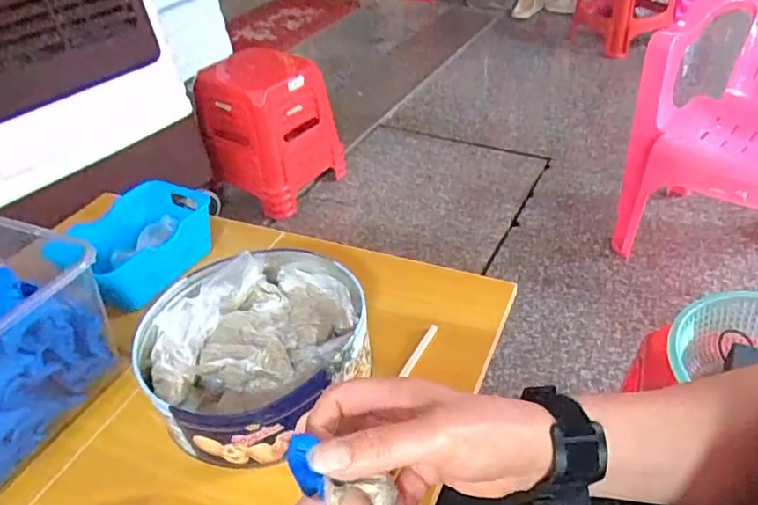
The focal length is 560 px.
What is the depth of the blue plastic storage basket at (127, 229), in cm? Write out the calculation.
Opposite edges: (97, 286), (210, 197)
Real span ≈ 16.2 cm
Span in the image = √((210 - 97)² + (286 - 197)²) = 144 px
Distance = focal length × real span / span in the image = 560 × 16.2 / 144 = 63.0 cm
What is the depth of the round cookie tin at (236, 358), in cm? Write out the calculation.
Opposite edges: (132, 358), (371, 358)
Real span ≈ 21.4 cm
Span in the image = 371 - 132 = 239 px
Distance = focal length × real span / span in the image = 560 × 21.4 / 239 = 50.1 cm
